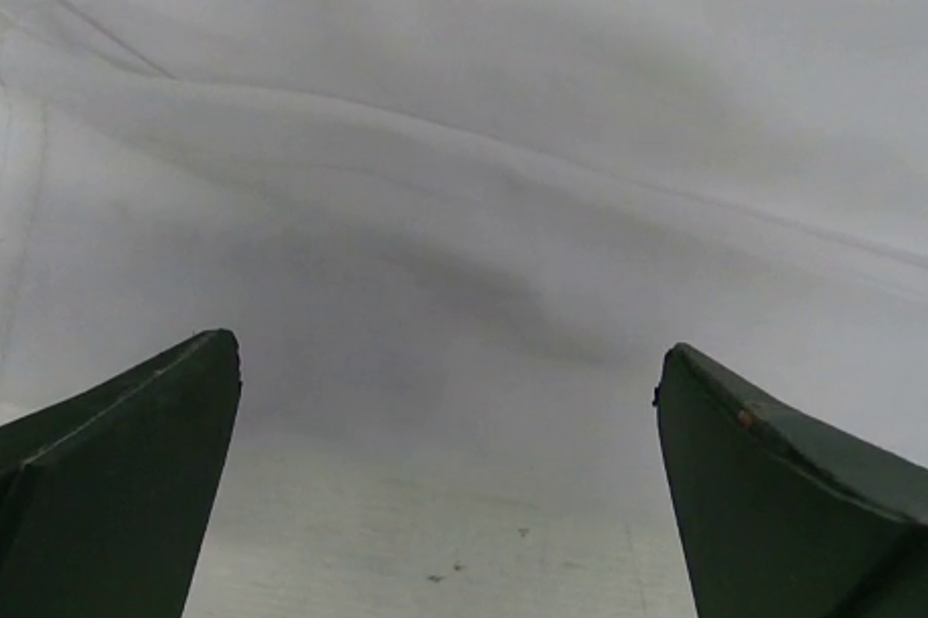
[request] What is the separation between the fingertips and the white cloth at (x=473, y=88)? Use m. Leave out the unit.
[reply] 0.062
